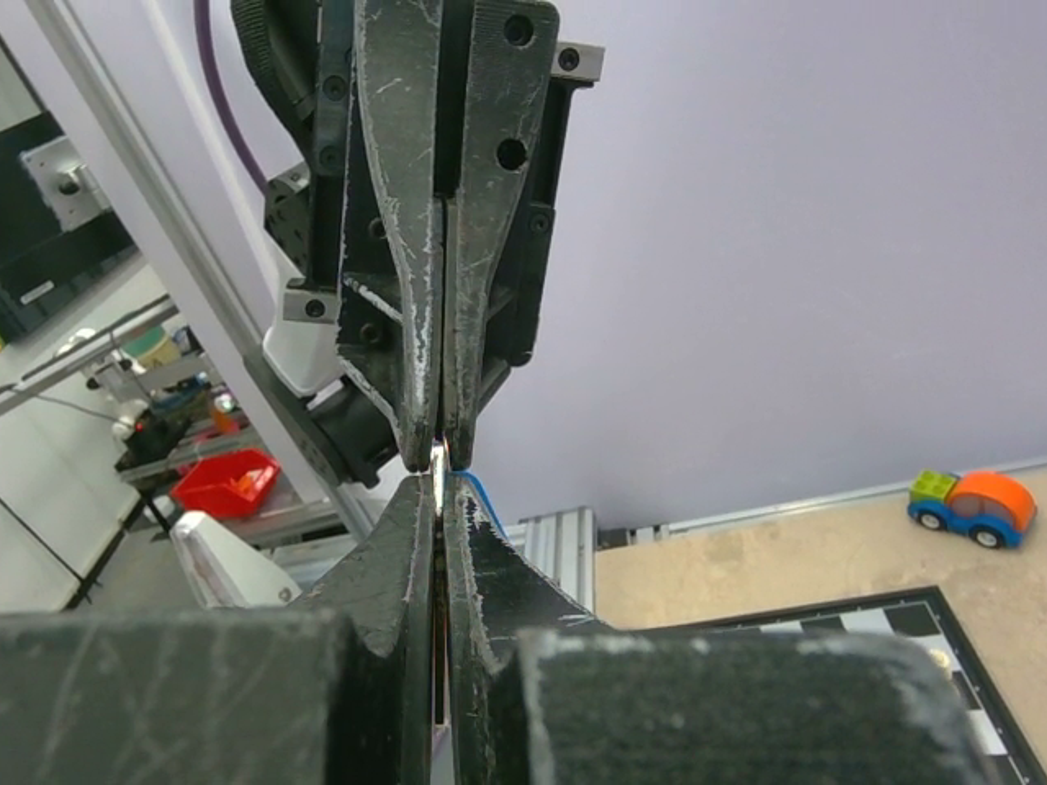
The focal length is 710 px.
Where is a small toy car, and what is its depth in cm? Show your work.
Location: (980, 506)
Opposite edges: (962, 534), (983, 471)
Size in pixels = √((983 - 962)² + (534 - 471)²) = 66 px
Actual size ≈ 6.5 cm
Distance from the camera = focal length · actual size / size in pixels = 710 · 6.5 / 66 = 69.9 cm
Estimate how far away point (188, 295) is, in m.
0.808
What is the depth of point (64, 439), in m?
2.913
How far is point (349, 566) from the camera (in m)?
0.093
